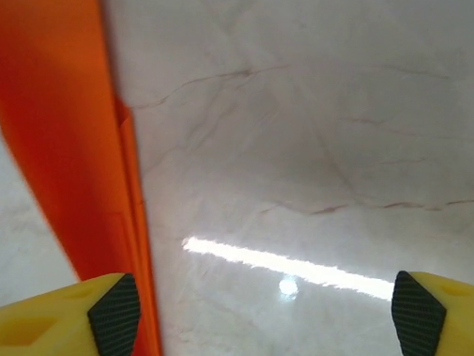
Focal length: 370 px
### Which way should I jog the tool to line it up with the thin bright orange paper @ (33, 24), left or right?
left

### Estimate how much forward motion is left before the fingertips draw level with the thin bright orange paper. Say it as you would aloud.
eighty-seven millimetres

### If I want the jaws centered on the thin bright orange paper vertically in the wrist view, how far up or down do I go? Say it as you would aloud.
fifty-four millimetres up

